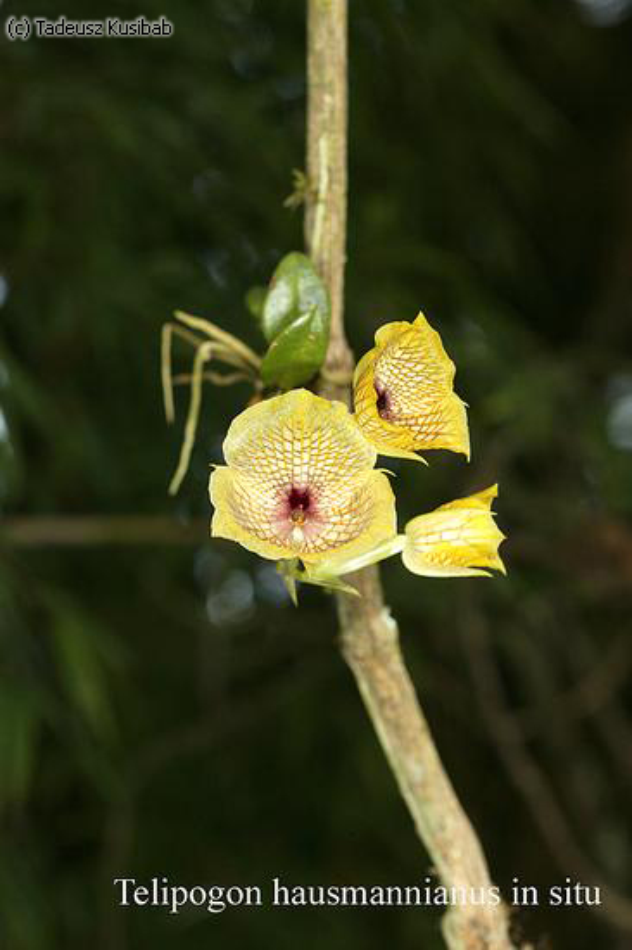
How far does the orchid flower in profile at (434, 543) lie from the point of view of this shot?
about 28.1 cm
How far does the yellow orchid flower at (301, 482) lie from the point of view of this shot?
about 27.5 cm
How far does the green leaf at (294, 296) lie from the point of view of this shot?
about 29.0 cm
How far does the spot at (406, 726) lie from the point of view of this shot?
about 29.8 cm
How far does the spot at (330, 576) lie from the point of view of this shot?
about 27.1 cm
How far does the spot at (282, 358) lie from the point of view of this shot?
about 29.0 cm
